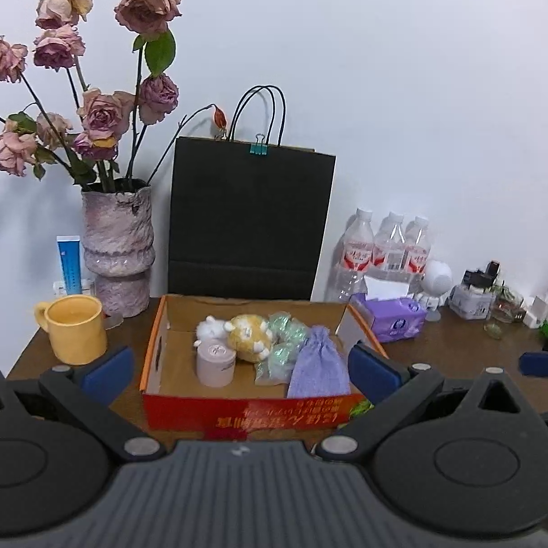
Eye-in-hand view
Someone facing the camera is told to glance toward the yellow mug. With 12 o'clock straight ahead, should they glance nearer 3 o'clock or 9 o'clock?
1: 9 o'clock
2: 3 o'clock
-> 2
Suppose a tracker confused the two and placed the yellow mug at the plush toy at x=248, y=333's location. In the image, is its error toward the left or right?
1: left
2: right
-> 2
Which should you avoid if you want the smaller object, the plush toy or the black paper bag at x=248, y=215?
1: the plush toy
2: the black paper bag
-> 2
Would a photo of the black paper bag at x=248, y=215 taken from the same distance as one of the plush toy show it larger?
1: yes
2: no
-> 1
